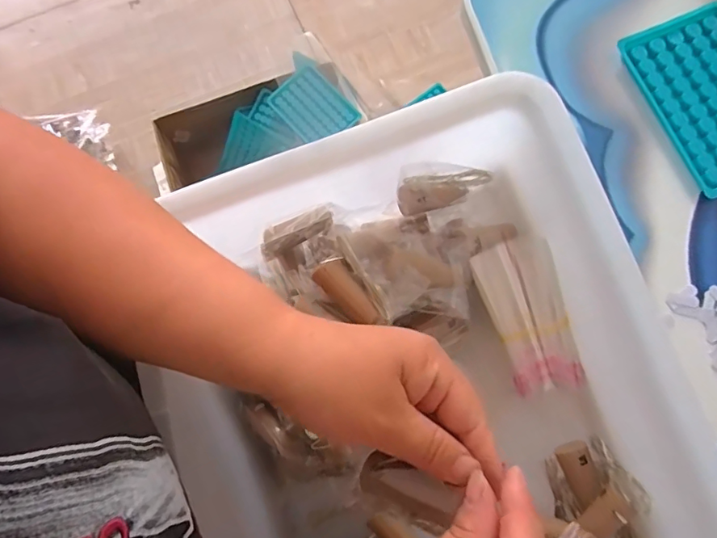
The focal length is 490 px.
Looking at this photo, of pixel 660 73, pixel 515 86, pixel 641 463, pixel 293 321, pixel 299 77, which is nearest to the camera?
pixel 293 321

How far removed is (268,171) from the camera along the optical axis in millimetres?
304

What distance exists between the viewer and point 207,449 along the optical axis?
0.360 metres

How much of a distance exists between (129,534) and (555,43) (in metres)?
0.407

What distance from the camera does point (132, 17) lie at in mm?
962

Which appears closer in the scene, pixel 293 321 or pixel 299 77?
pixel 293 321

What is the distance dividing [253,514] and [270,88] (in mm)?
645

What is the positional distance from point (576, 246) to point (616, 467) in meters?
0.146

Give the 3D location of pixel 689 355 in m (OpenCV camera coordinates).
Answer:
(0.217, 0.056, 0.319)

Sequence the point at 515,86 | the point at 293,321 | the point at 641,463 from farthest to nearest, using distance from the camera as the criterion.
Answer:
1. the point at 641,463
2. the point at 515,86
3. the point at 293,321

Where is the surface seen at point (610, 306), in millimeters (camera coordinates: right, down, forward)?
(175, 26, 338)

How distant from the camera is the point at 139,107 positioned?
924 mm

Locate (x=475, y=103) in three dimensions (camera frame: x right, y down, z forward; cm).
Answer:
(7.0, -9.9, 29.3)

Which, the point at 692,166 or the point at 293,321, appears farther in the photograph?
the point at 692,166

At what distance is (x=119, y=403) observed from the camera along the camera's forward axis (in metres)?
0.220

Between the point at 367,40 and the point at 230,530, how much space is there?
83.2 centimetres

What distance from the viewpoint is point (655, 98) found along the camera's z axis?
1.163 ft

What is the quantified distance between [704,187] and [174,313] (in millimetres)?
356

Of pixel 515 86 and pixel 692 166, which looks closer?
pixel 515 86

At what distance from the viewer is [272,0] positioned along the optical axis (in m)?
0.983

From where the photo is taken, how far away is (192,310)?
23.4 centimetres

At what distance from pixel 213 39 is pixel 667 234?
91.9cm

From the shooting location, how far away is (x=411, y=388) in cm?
23.1
